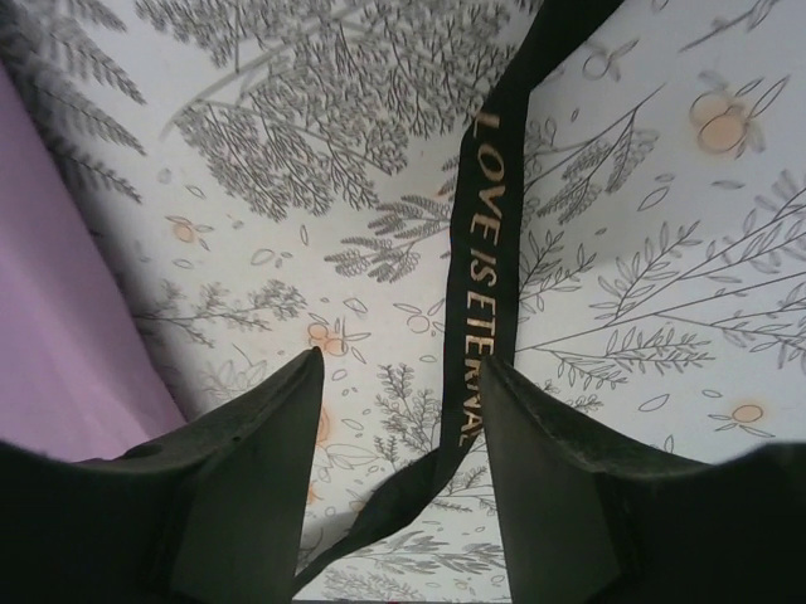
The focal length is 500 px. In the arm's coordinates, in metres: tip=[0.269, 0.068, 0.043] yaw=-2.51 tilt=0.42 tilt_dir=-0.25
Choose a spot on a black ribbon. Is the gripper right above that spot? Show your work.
Black ribbon: pixel (488, 208)
Going straight down, the gripper lands at: (426, 307)
Error right in the image ≈ 0.019 m
Error up in the image ≈ 0.042 m
Image right, in the arm's axes = (cos(yaw), sin(yaw)) = (cos(-2.51), sin(-2.51)) = (-0.807, -0.590)
Image up, in the arm's axes = (-sin(yaw), cos(yaw)) = (0.590, -0.807)
Move = error right × image right + error up × image up = 0.019 × (-0.807, -0.590) + 0.042 × (0.590, -0.807) = (0.009, -0.045) m
New position = tip + move = (0.269, 0.068) + (0.009, -0.045) = (0.278, 0.023) m
Distance to move = √(0.009² + (-0.045)²) = 0.046 m
Lined up (within 0.02 m)? 0.046 ≥ 0.02, so no
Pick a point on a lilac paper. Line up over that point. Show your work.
Lilac paper: pixel (82, 393)
Going straight down, the gripper lands at: (426, 307)
Error right in the image ≈ -0.135 m
Error up in the image ≈ -0.044 m
Image right, in the arm's axes = (cos(yaw), sin(yaw)) = (cos(-2.51), sin(-2.51)) = (-0.807, -0.590)
Image up, in the arm's axes = (-sin(yaw), cos(yaw)) = (0.590, -0.807)
Move = error right × image right + error up × image up = -0.135 × (-0.807, -0.590) + (-0.044) × (0.590, -0.807) = (0.083, 0.115) m
New position = tip + move = (0.269, 0.068) + (0.083, 0.115) = (0.352, 0.183) m
Distance to move = √(0.083² + 0.115²) = 0.142 m
Lined up before the move (within 0.02 m)? 0.142 ≥ 0.02, so no
